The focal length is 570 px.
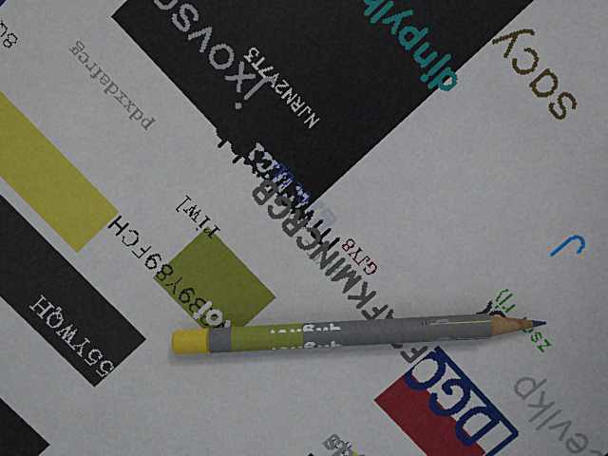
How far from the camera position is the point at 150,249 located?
0.221m

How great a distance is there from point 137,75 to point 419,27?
0.106m

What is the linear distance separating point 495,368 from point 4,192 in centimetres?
20.7

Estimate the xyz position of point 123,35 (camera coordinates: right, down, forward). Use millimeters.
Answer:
(-67, -71, 207)

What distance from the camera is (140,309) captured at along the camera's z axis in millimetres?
224

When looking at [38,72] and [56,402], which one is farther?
[56,402]

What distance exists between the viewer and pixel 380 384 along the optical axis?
9.12 inches

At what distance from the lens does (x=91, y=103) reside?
0.692 feet

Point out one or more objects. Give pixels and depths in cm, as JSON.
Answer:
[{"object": "pen", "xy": [345, 333], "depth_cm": 21.8}]

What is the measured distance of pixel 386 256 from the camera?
22.3 centimetres

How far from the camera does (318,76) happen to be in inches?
8.33

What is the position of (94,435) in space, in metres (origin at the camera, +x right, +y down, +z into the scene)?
(-0.087, 0.087, 0.233)

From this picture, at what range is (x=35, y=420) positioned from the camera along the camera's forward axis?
9.09 inches

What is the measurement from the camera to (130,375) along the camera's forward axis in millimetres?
229

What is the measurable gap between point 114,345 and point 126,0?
133 millimetres

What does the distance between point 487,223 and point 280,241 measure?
80 mm
